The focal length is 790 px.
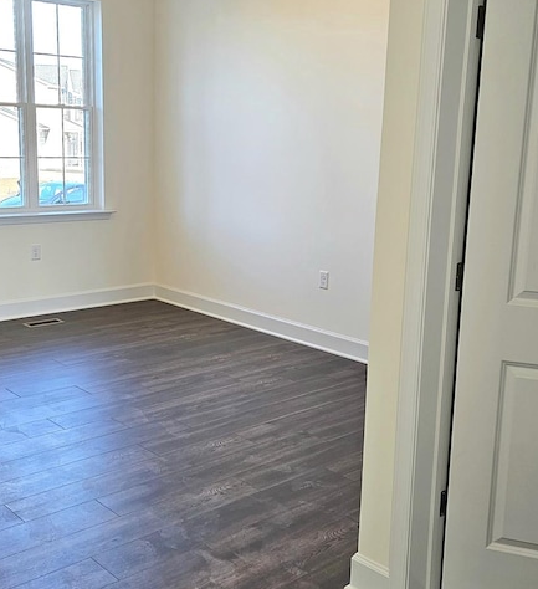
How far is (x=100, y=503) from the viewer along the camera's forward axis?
3061 millimetres

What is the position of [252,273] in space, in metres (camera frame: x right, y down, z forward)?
(-0.12, -0.15, 5.90)

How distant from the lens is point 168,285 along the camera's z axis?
670 centimetres

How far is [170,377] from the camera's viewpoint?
4.67 m

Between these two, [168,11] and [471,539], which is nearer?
[471,539]

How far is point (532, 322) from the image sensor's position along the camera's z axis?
7.40ft

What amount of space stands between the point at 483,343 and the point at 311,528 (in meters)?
1.06

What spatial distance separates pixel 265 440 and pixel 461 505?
1.46m

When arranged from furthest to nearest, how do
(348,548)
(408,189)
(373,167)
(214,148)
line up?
1. (214,148)
2. (373,167)
3. (348,548)
4. (408,189)

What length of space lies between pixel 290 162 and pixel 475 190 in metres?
3.29

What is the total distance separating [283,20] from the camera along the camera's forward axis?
211 inches

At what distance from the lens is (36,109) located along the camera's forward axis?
595 cm

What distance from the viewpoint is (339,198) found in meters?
5.17

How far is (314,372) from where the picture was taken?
4861mm

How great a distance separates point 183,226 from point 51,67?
154 cm

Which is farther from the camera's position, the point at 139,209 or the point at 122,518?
the point at 139,209

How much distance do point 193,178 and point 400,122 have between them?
4.20m

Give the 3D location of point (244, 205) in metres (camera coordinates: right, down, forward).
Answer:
(-0.18, -0.65, 5.89)

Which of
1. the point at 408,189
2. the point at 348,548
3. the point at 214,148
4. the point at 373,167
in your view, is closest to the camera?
the point at 408,189

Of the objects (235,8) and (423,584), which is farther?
(235,8)

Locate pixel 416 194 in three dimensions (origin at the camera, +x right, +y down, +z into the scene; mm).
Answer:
(407, -274, 2214)

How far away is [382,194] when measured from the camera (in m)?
2.31

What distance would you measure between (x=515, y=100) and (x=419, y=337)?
2.27 ft
